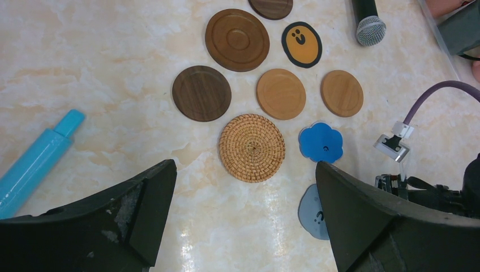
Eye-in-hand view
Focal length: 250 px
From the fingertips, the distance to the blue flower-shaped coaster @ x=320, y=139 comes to 0.304m.
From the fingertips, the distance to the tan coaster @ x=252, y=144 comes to 0.234m.
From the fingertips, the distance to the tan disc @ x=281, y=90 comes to 0.289m.
